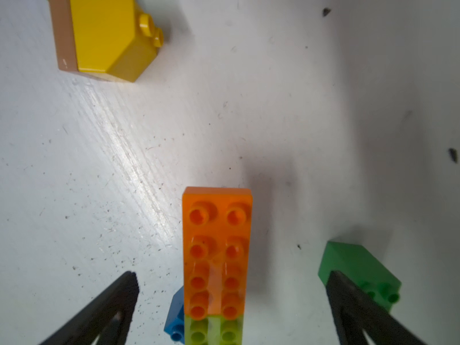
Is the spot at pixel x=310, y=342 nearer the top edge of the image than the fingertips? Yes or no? No.
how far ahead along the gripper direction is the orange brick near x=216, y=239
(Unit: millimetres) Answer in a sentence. The approach-axis offset between the TCP and the orange brick near x=216, y=239 is 6 millimetres.
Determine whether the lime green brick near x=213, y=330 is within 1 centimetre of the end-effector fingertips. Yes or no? No
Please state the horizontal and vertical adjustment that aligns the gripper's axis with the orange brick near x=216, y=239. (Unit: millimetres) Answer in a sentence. To center the orange brick near x=216, y=239 on the tool axis, the gripper moves 7 millimetres to the left and 20 millimetres up.
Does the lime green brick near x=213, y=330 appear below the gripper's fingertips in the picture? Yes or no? Yes.
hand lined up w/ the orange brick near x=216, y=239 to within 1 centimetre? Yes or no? No
